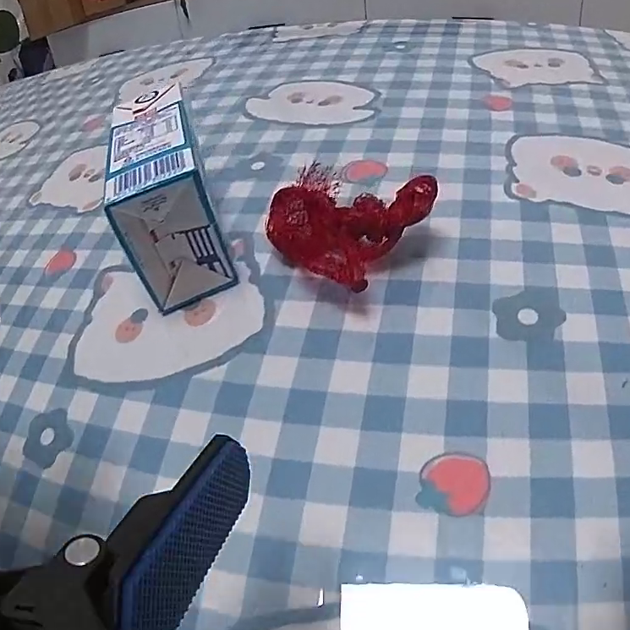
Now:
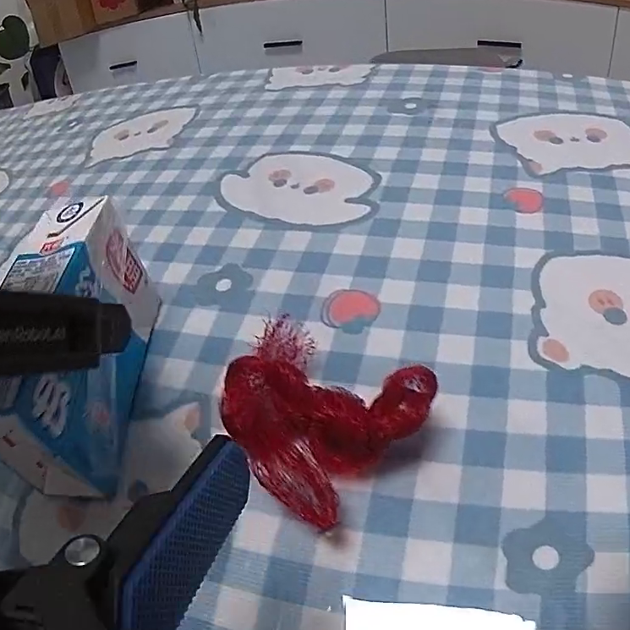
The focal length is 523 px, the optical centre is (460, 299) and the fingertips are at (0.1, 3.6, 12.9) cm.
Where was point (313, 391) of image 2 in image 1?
[340, 209]
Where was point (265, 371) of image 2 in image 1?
[303, 197]
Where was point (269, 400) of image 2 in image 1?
[307, 216]
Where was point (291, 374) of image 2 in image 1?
[325, 198]
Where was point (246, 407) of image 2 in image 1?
[289, 222]
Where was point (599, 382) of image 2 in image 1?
[561, 211]
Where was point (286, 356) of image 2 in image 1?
[320, 187]
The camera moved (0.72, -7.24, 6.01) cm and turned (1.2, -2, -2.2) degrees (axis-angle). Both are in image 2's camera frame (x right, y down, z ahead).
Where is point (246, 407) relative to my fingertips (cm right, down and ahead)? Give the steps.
Match in image 1: (289, 222)
Lens distortion: too large to triangulate
Estimated depth ≈ 17.2 cm
Right of the camera ≈ -7.6 cm
Down from the camera ≈ 3.8 cm
Offset = (right, down, depth) - fingertips = (-7.6, 3.8, 17.2) - (0.1, 3.6, 12.9) = (-7.7, 0.2, 4.3) cm
Would closing now pinch that exact spot? no
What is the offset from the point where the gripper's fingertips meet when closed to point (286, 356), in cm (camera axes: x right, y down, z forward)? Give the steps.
Match in image 1: (320, 187)
Lens distortion: small
With the camera's turn undone = (320, 187) rotated by (-1.2, 2, 2.2) degrees = (344, 194)
Shift in y = 194 - 356 = -162 px
Pixels from centre = 194 - 299 = -105 px
Depth = (focal length · move down - pixels from centre · move ahead) / shift = (523 · (-7.24) - (-105) · 6.01) / (-162) = (-3786.52 - (-631.05)) / (-162) = -3155.47 / (-162) = 19.5 cm
Right of the camera ≈ -6.8 cm
Down from the camera ≈ 2.2 cm
Offset = (right, down, depth) - fingertips = (-6.8, 2.2, 19.5) - (0.1, 3.6, 12.9) = (-6.9, -1.4, 6.6) cm
Would closing now pinch that exact spot? no
